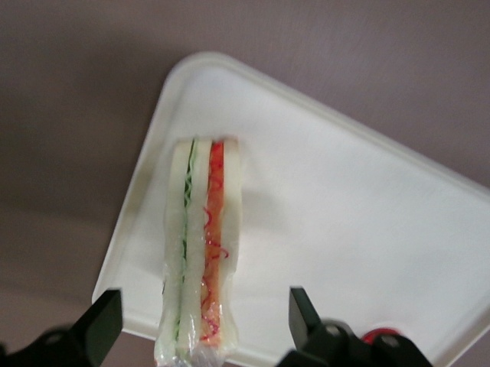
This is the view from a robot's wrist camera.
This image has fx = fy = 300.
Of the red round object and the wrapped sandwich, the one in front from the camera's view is the wrapped sandwich.
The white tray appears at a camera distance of 26.2 centimetres.
